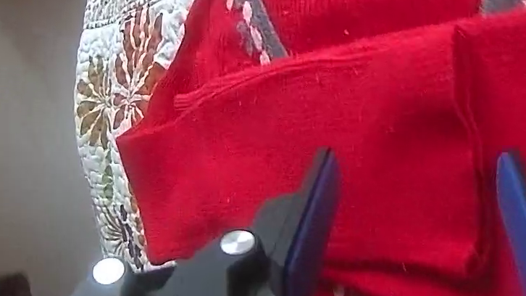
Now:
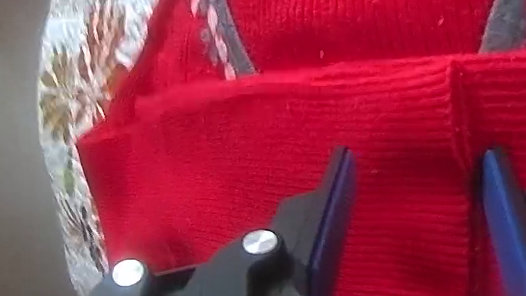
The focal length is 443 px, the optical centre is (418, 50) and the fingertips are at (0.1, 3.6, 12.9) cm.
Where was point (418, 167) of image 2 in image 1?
[429, 123]
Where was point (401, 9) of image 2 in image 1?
out of view
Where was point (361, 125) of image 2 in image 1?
[379, 91]
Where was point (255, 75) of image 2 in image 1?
[287, 57]
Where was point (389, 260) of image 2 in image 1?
[408, 214]
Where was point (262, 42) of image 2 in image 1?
[294, 27]
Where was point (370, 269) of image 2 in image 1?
[391, 224]
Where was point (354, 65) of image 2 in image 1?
[374, 39]
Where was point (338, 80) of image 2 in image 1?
[359, 53]
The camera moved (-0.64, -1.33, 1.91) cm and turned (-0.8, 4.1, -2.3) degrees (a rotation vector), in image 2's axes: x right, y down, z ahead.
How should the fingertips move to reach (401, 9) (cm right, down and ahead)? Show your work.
In image 1: out of view, so can't triangulate
Estimated depth ≈ 14.3 cm
Right of the camera = (x - centre x) · depth / focal length = (401 - 418) · 14.3 / 443 = -0.5 cm
Down from the camera = (y - centre y) · depth / focal length = (9 - 50) · 14.3 / 443 = -1.3 cm
From the fingertips = (right, down, depth) - fingertips = (-0.5, -1.3, 14.3) - (0.1, 3.6, 12.9) = (-0.6, -4.9, 1.4) cm
Would closing now pinch that exact spot? no
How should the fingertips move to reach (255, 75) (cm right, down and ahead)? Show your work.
In image 1: (287, 57)
Lens distortion: small
Corrected for the turn = (287, 57) rotated by (0.8, -4.1, 2.3) degrees = (252, 45)
Shift in y = 45 - 75 = -30 px
Pixels from centre = 45 - 50 = -5 px
Depth = (focal length · move down - pixels from centre · move ahead) / shift = (443 · (-1.33) - (-5) · 1.91) / (-30) = (-589.19 - (-9.55)) / (-30) = -579.64 / (-30) = 19.3 cm
Right of the camera ≈ -7.5 cm
Down from the camera ≈ 1.1 cm
From the fingertips = (right, down, depth) - fingertips = (-7.5, 1.1, 19.3) - (0.1, 3.6, 12.9) = (-7.6, -2.5, 6.4) cm
Would closing now pinch that exact spot? no
